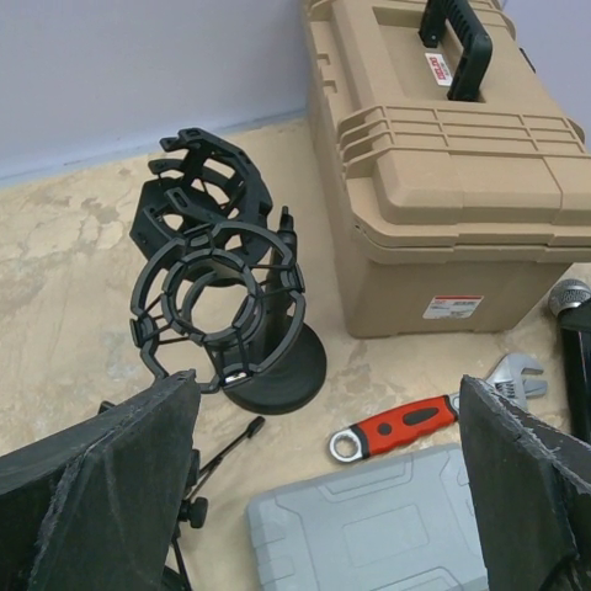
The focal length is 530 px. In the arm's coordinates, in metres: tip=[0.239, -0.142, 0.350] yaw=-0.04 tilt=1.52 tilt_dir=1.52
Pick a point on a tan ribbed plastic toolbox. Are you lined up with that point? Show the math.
Tan ribbed plastic toolbox: pixel (470, 200)
Going straight down, the gripper lands: below the picture
Gap right in the picture ≈ 0.121 m
Gap up in the picture ≈ 0.245 m
Picture right, in the arm's axes = (cos(yaw), sin(yaw)) = (cos(-0.04), sin(-0.04)) = (0.999, -0.040)
Picture up, in the arm's axes = (-sin(yaw), cos(yaw)) = (0.040, 0.999)
Move = gap right · picture right + gap up · picture up = 0.121 · (0.999, -0.040) + 0.245 · (0.040, 0.999) = (0.131, 0.240) m
Target = tip + move = (0.239, -0.142) + (0.131, 0.240) = (0.370, 0.098) m
Distance to move = √(0.131² + 0.240²) = 0.273 m
Lined up (within 0.02 m)? 0.273 ≥ 0.02, so no
